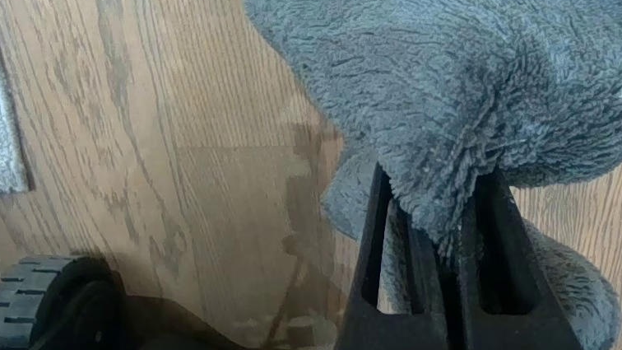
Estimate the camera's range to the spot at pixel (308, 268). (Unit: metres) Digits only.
0.544
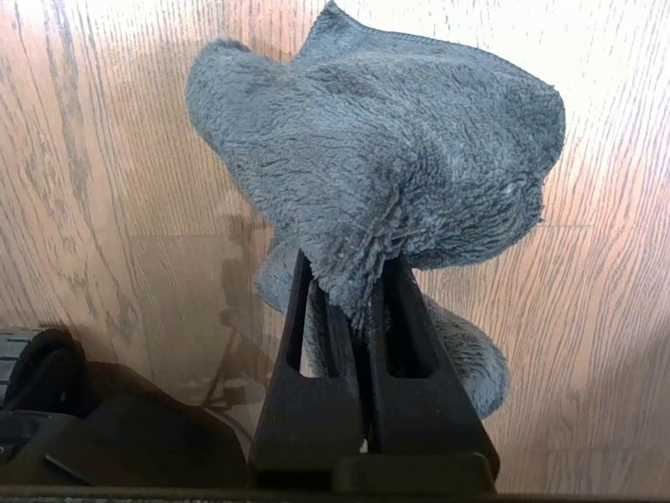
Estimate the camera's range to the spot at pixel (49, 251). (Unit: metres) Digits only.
0.495
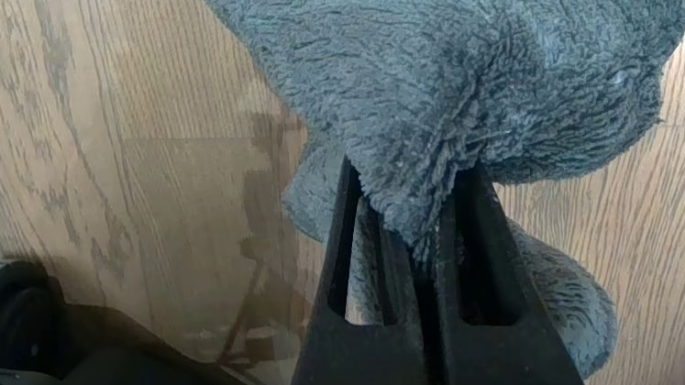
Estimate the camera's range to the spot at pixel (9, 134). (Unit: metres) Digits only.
0.512
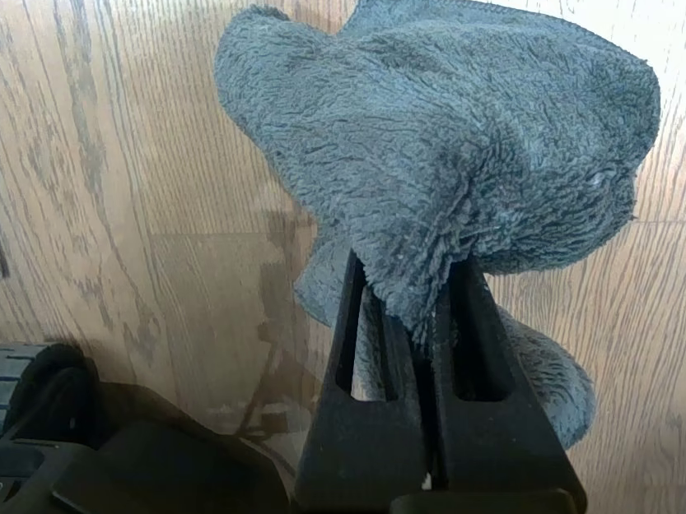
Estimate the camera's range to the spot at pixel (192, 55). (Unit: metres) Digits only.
0.444
